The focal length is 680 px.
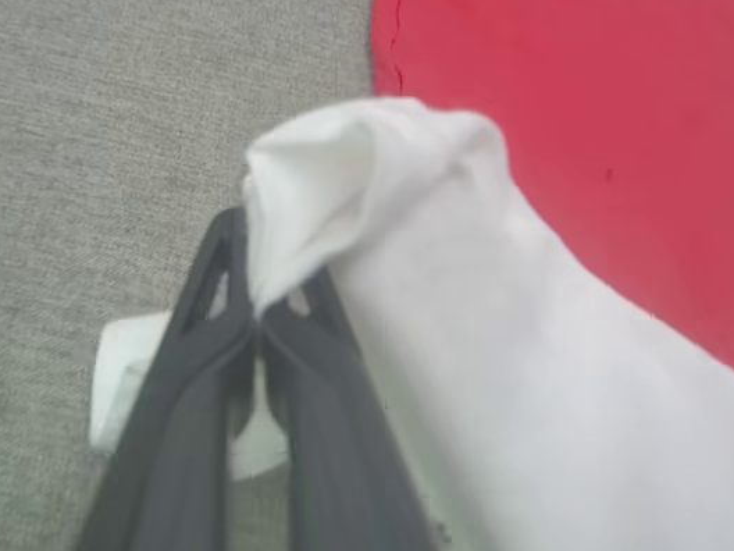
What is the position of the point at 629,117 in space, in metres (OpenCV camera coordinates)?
(0.093, -0.057, 0.248)

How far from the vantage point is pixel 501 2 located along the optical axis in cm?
26.0

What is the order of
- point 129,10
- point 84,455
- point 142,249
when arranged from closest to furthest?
1. point 84,455
2. point 142,249
3. point 129,10

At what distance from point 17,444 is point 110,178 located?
6.6cm

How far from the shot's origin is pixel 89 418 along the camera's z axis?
0.145 meters

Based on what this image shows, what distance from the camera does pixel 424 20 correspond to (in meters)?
0.238

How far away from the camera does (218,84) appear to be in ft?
0.632

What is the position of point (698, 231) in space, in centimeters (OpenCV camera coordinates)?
(10.6, -1.5, 23.0)

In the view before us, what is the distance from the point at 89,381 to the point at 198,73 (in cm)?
9.5

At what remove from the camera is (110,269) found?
0.158 metres

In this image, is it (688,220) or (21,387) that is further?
(688,220)

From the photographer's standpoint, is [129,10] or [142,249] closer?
[142,249]

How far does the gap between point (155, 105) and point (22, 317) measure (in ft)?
0.226

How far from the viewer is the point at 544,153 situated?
0.223 meters

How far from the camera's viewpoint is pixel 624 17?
0.936ft

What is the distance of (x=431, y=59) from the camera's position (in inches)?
8.95

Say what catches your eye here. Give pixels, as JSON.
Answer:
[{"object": "white sleeve", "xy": [520, 366]}]

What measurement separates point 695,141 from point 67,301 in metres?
0.220
